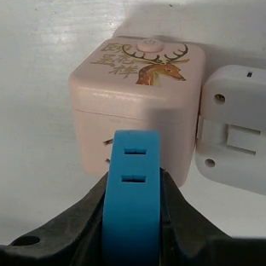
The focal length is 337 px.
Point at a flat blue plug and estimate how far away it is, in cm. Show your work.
Location: (134, 226)
Edge pixels: (102, 228), (160, 229)
Size in pixels = sqrt((160 - 102)^2 + (229 - 228)^2) = 58 px
Real size: about 1.5 cm
Distance from the camera = focal length * real size / size in pixels = 337 * 1.5 / 58 = 8.7 cm
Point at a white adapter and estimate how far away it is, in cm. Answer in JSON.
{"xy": [258, 140], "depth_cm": 16.7}
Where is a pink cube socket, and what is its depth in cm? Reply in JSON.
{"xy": [135, 98], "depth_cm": 14.0}
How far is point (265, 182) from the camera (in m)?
0.178
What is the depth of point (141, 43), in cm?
17.0
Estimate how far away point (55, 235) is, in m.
0.080
